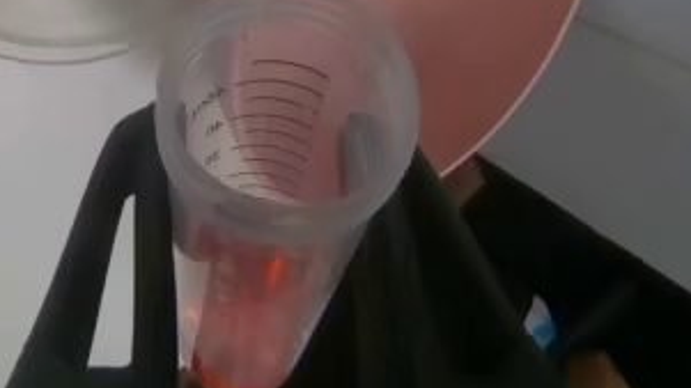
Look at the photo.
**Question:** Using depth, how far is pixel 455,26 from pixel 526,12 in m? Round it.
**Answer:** 0.03

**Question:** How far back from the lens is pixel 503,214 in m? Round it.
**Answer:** 1.07

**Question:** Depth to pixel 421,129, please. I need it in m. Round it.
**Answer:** 0.30

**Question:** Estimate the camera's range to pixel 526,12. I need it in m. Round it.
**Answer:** 0.29

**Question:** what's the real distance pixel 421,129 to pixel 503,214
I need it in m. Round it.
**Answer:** 0.80

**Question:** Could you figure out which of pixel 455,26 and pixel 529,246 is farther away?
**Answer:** pixel 529,246

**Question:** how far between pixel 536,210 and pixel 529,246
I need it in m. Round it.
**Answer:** 0.05

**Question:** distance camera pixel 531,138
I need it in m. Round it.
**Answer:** 0.64

